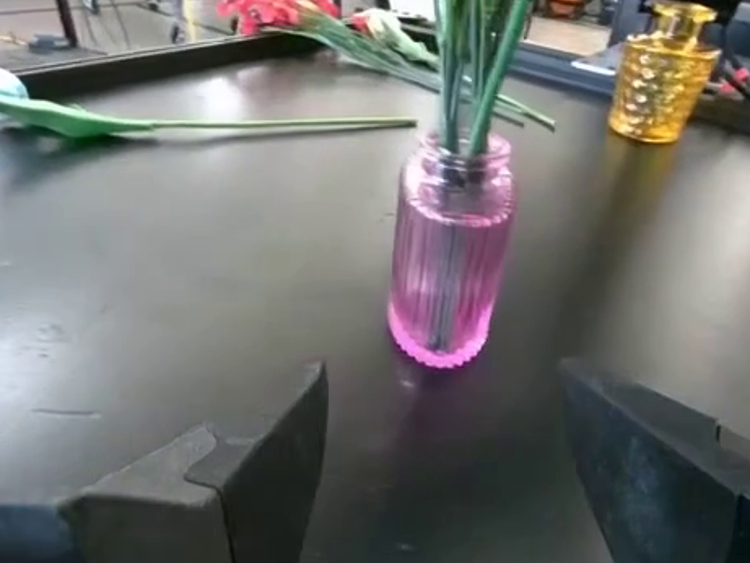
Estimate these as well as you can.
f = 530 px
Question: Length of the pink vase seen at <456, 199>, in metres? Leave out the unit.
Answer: 0.082

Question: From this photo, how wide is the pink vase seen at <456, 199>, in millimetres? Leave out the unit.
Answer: 43

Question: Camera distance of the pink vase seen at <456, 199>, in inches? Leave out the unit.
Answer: 7.2

